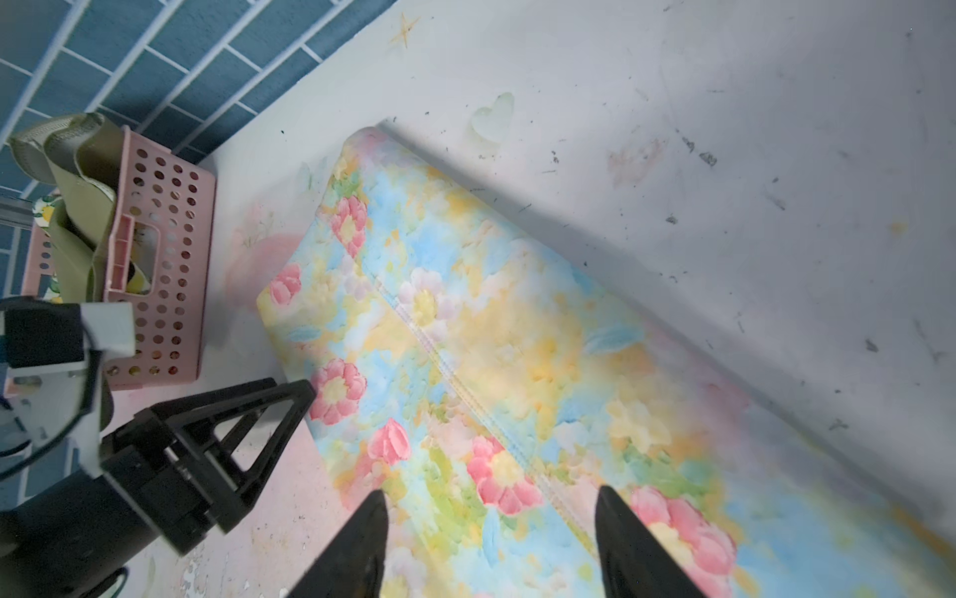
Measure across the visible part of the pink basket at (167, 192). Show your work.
True size: about 23.9 cm
Edges: (147, 385), (167, 148)
Size in pixels = sqrt((167 - 147)^2 + (385 - 148)^2) = 238 px
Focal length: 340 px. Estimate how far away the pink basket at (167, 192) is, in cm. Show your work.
Depth = focal length * true size / size in pixels = 340 * 23.9 / 238 = 34.1 cm
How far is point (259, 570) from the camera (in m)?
0.292
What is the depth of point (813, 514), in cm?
12.1
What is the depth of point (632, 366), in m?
0.154
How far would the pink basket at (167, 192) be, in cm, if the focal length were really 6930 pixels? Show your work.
Depth = focal length * true size / size in pixels = 6930 * 23.9 / 238 = 695.9 cm
